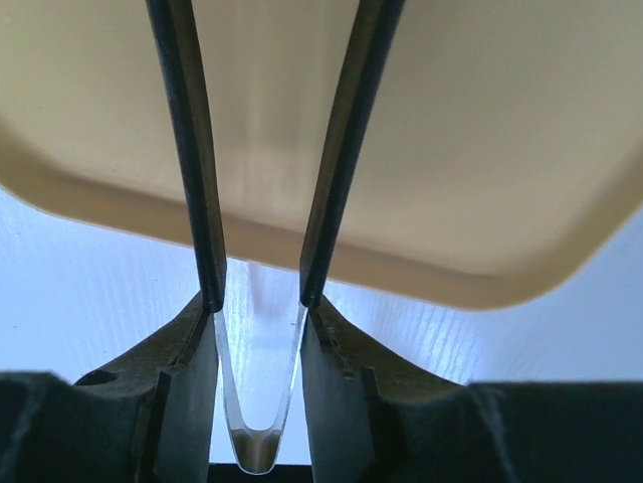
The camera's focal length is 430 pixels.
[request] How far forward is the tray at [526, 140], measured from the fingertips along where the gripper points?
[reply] 3.7 cm
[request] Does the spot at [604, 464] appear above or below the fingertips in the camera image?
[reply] below
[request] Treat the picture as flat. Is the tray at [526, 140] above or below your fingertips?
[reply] above
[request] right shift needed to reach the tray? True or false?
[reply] true
